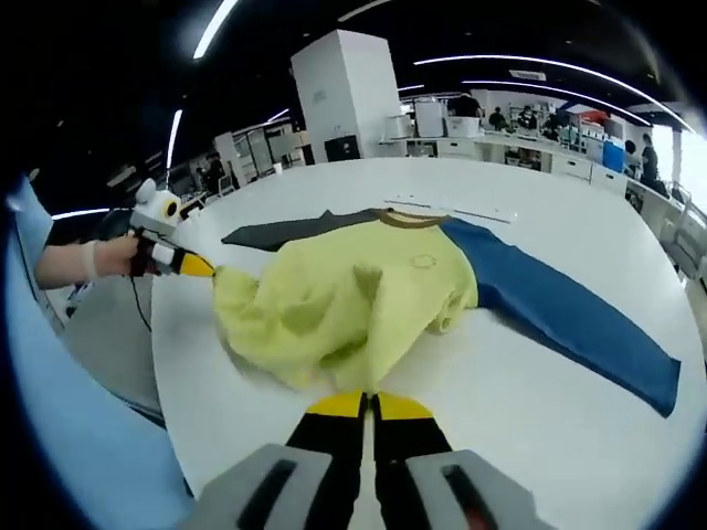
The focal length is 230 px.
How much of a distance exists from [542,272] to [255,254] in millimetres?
480

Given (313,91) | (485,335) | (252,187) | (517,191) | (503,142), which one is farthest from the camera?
(313,91)

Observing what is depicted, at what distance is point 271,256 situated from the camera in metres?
0.394

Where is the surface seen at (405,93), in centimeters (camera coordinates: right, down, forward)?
(107.0, -506.6, 467.3)

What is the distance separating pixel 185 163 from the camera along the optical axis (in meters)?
4.012

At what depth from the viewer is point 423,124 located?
191.1cm

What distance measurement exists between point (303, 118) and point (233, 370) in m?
3.576

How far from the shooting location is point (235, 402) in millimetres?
174

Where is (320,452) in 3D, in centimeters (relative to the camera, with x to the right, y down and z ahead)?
(-1.4, 5.5, 5.9)

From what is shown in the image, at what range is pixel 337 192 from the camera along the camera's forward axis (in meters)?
0.658

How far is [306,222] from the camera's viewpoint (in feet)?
1.617

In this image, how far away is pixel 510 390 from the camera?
0.470ft

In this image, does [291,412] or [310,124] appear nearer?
[291,412]

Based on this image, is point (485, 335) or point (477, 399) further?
point (485, 335)

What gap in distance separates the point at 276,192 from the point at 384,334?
3.086 feet

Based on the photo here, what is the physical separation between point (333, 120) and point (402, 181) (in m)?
2.529

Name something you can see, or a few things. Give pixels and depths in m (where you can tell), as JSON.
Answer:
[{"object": "blue sleeve", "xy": [574, 315]}, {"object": "white cabinet", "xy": [354, 94], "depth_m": 2.044}]

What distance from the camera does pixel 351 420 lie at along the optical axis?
8.1cm
